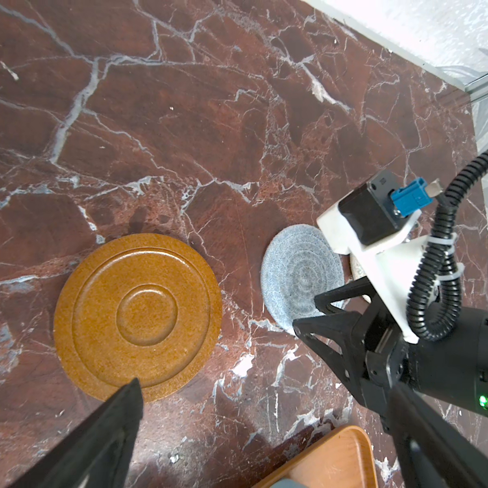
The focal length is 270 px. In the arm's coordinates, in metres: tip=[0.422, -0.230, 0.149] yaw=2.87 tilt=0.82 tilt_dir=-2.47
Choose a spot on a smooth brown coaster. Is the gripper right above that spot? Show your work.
Smooth brown coaster: at (139, 307)
Going straight down, the gripper lands at: (167, 344)
Error right in the image ≈ -0.020 m
Error up in the image ≈ 0.024 m
Image right, in the arm's axes = (cos(yaw), sin(yaw)) = (cos(2.87), sin(2.87)) = (-0.963, 0.268)
Image up, in the arm's axes = (-sin(yaw), cos(yaw)) = (-0.268, -0.963)
Move = error right * image right + error up * image up = -0.020 * (-0.963, 0.268) + 0.024 * (-0.268, -0.963) = (0.013, -0.028) m
Goal = tip + move = (0.422, -0.230) + (0.013, -0.028) = (0.435, -0.258) m
Distance to move = sqrt(0.013^2 + (-0.028)^2) = 0.031 m
Lined up (within 0.02 m)? 0.031 >= 0.02, so no
